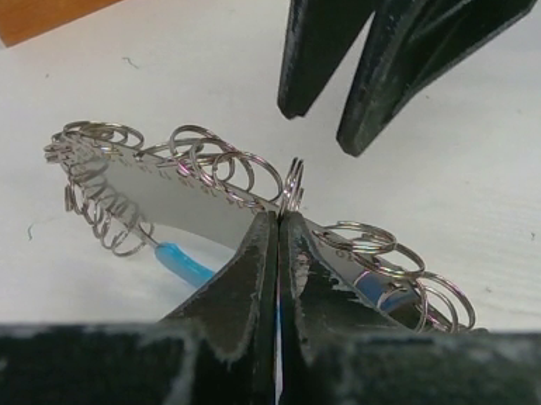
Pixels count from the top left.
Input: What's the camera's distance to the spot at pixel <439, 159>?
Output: 304 mm.
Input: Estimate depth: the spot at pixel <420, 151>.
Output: 309 mm.
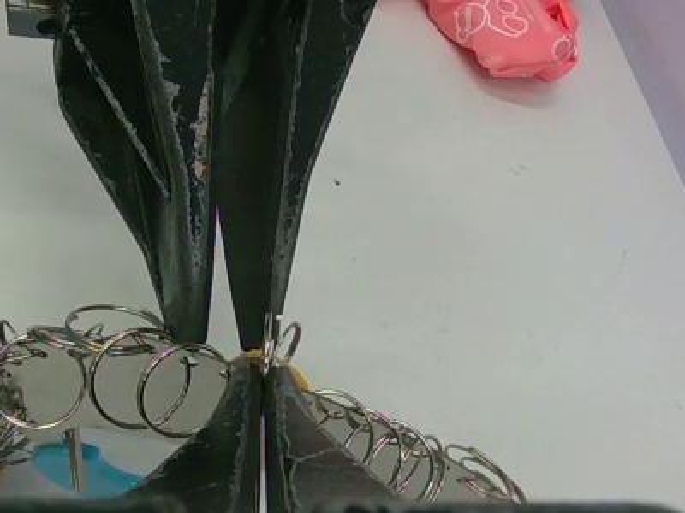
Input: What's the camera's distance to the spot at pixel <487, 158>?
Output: 528 mm.
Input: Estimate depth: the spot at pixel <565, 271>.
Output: 514 mm.
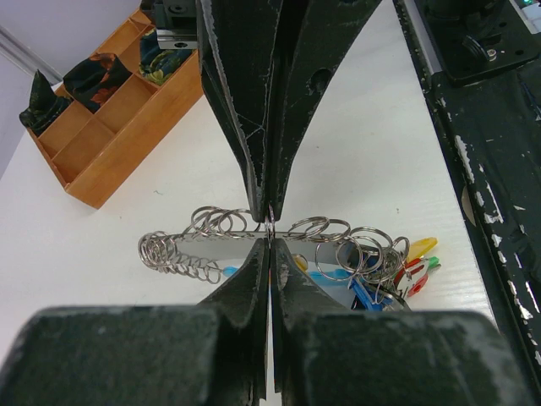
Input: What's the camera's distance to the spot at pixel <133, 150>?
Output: 425 mm.
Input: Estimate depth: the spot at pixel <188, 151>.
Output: 410 mm.
